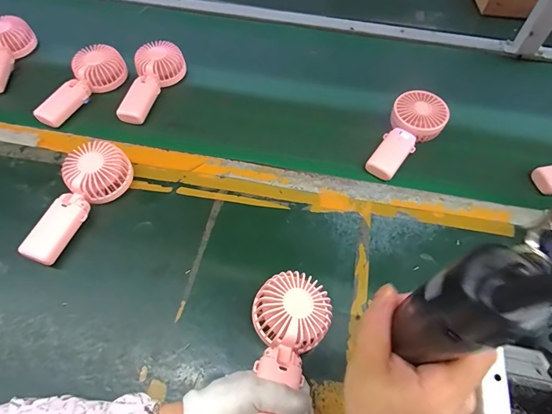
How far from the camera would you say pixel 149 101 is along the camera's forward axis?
60.8 centimetres

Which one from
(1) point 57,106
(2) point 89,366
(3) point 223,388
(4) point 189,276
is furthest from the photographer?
(1) point 57,106

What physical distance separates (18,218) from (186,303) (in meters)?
0.270

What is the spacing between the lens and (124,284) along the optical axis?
1.473 feet

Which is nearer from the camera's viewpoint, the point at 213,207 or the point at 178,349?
the point at 178,349

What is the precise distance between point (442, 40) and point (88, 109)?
2.380 ft

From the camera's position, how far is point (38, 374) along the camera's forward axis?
39.1 centimetres

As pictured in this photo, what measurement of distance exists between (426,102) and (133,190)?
48.9cm

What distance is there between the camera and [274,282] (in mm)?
404

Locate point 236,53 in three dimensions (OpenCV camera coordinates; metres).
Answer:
(-0.081, -0.313, 0.724)

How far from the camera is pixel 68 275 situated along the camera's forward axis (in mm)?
452

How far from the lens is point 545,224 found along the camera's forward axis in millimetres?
510

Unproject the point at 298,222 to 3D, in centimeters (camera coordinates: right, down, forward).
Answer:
(3.1, 2.2, 50.6)

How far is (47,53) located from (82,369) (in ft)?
2.061

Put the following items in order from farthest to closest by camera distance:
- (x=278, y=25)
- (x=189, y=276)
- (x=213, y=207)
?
(x=278, y=25), (x=213, y=207), (x=189, y=276)

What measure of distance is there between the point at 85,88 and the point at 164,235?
0.333 meters

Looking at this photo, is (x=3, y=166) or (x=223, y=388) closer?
(x=223, y=388)

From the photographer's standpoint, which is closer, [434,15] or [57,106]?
[57,106]

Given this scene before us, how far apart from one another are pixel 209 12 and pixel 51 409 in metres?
0.758

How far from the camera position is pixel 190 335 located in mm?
419

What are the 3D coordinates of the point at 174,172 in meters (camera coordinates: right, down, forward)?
(-0.156, -0.053, 0.544)

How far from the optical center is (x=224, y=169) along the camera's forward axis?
55.0cm

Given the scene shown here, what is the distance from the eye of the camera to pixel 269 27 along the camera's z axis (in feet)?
2.478
